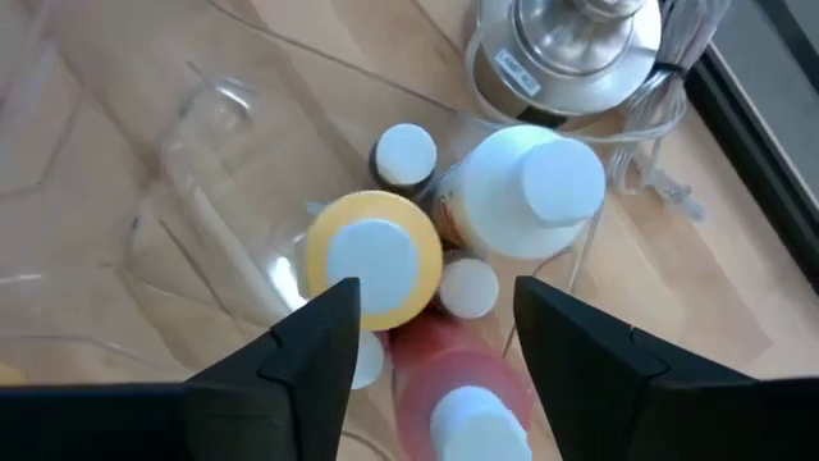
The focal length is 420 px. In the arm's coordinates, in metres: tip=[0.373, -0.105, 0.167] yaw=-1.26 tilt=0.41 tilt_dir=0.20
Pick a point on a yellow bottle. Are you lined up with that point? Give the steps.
Yellow bottle: pixel (371, 256)
Where the gripper would land: (430, 284)
Error right in the image: about -0.021 m
Error up in the image: about 0.010 m
Image right, in the arm's axes = (cos(yaw), sin(yaw)) = (cos(-1.26), sin(-1.26)) = (0.306, -0.952)
Image up, in the arm's axes = (-sin(yaw), cos(yaw)) = (0.952, 0.306)
Move = error right * image right + error up * image up = -0.021 * (0.306, -0.952) + 0.010 * (0.952, 0.306) = (0.003, 0.023) m
Goal = tip + move = (0.373, -0.105) + (0.003, 0.023) = (0.376, -0.082) m
Distance to move = sqrt(0.003^2 + 0.023^2) = 0.023 m
Lined up (within 0.02 m)? 0.023 >= 0.02, so no
